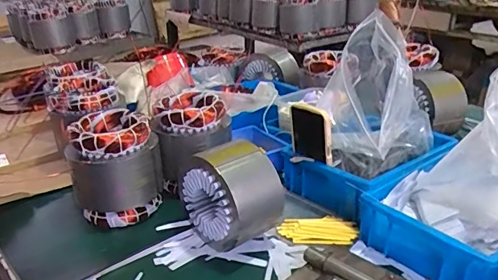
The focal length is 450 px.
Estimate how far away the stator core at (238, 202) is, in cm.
69.5
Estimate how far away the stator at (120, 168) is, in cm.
76.6
